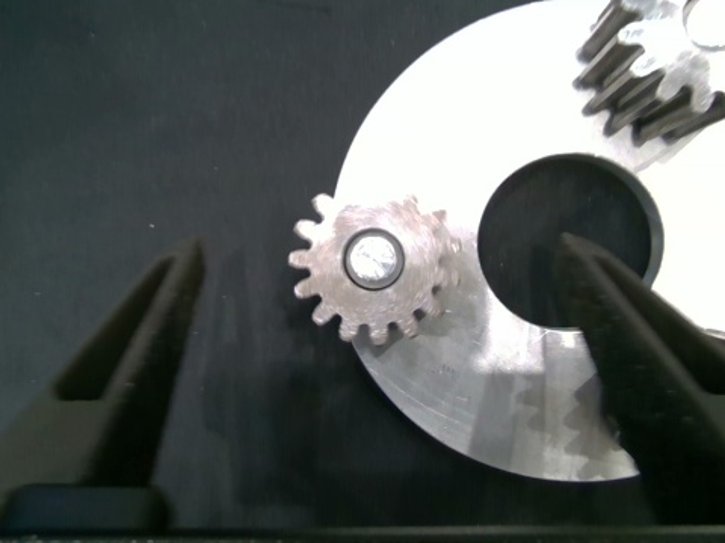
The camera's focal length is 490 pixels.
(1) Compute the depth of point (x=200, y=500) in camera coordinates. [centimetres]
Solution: It's 16.0 cm away.
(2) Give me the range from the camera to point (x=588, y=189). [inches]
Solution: Close to 5.8 in.
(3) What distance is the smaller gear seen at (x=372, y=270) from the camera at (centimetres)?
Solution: The camera is 12.5 cm from the smaller gear seen at (x=372, y=270).
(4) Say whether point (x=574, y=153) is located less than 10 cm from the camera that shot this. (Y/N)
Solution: N
